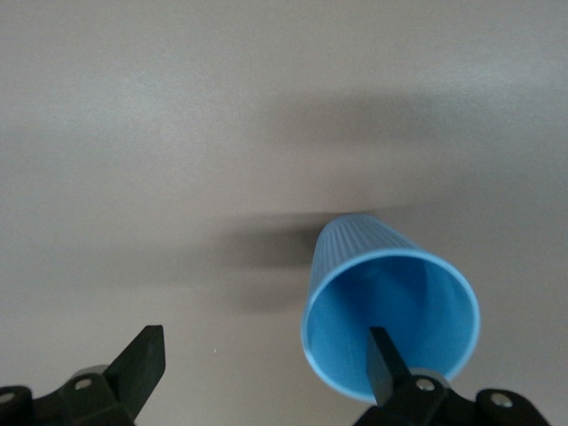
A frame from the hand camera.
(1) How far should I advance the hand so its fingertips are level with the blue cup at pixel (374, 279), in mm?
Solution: 94 mm in the pointing direction.
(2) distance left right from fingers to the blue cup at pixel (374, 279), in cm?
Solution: That's 7.5 cm right.
